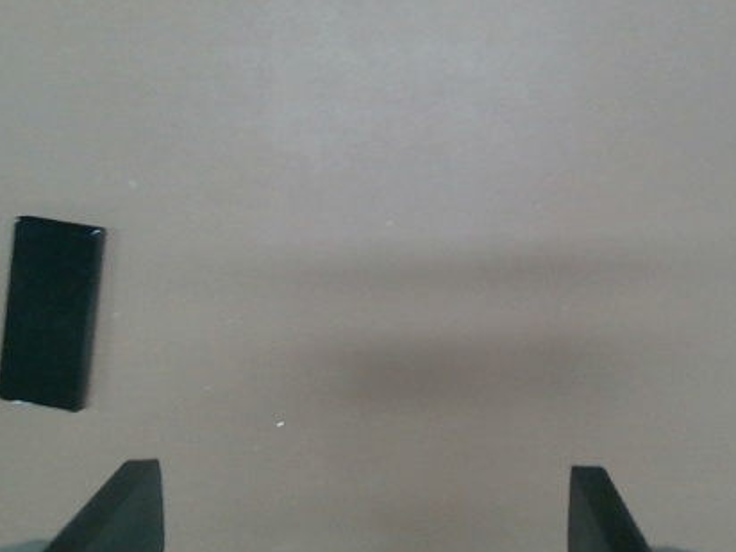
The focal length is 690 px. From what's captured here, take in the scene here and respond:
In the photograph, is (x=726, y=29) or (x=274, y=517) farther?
(x=274, y=517)

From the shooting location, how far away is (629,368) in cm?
56.5

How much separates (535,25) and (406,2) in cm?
10.3

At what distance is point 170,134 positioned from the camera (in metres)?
0.564

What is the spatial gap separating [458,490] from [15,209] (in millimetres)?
438

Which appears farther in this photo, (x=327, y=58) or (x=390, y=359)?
(x=390, y=359)

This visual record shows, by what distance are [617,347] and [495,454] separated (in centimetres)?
13.6

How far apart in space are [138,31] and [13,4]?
4.03 inches

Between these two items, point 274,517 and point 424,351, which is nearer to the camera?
point 424,351

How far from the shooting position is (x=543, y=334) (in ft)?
1.858

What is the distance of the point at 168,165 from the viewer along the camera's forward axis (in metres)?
0.568

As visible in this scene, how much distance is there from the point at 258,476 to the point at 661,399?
1.141 ft

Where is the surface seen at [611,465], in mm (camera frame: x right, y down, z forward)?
(207, 160, 582)

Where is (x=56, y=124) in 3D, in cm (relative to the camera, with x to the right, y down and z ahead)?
(-25.2, -12.4, 57.0)

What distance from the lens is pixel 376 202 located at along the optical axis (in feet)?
1.834

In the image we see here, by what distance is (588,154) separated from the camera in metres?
0.536

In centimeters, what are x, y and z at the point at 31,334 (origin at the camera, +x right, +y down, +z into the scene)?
(-28.0, 4.8, 60.1)

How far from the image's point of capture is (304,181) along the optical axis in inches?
22.08

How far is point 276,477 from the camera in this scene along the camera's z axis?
610 millimetres

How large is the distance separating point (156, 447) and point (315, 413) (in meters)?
0.141

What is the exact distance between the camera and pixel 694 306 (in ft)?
1.808
